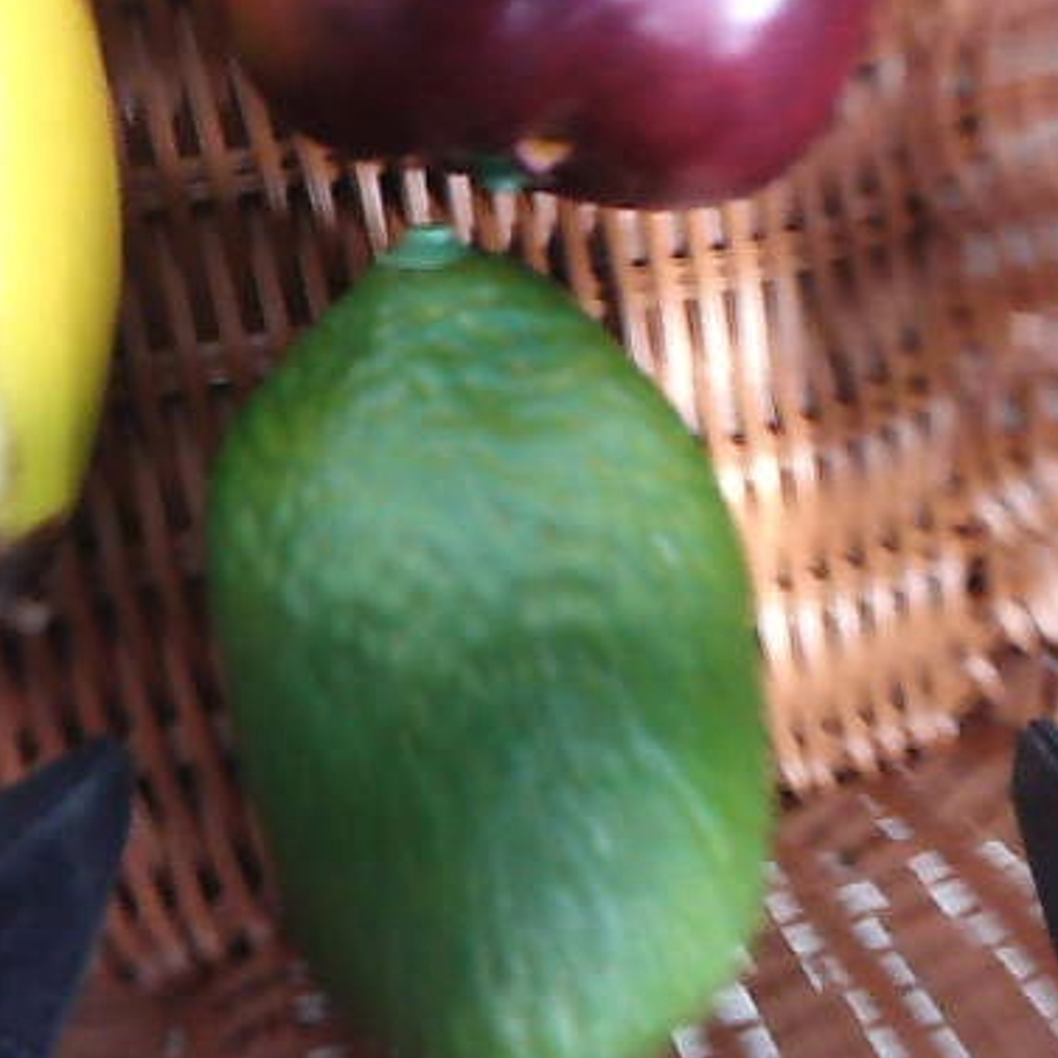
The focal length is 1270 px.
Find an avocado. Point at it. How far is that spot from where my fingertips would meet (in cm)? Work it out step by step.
Where the fingertips would meet: at (587, 765), depth ~ 12.3 cm
Avocado: at (478, 576), depth ~ 10.8 cm
Forward = object depth - fingertip depth = 10.8 - 12.3 = -1.5 cm
Right of the fingertips ~ -0.9 cm
Down from the fingertips ~ -2.0 cm
Distance = sqrt(forward**2 + right**2 + down**2) = sqrt((-1.5)**2 + (-0.9)**2 + (-2.0)**2) = 2.7 cm
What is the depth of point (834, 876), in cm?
16.7
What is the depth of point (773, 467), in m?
0.174
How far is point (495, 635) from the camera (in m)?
0.107
